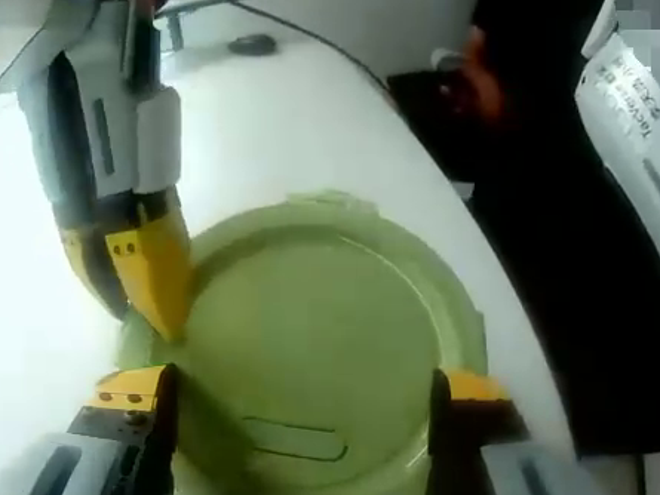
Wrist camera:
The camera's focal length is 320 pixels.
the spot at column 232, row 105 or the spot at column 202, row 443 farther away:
the spot at column 232, row 105
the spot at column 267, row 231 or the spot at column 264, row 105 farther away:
the spot at column 264, row 105
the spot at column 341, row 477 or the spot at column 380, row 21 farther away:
the spot at column 380, row 21
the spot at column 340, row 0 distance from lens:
85.4 cm
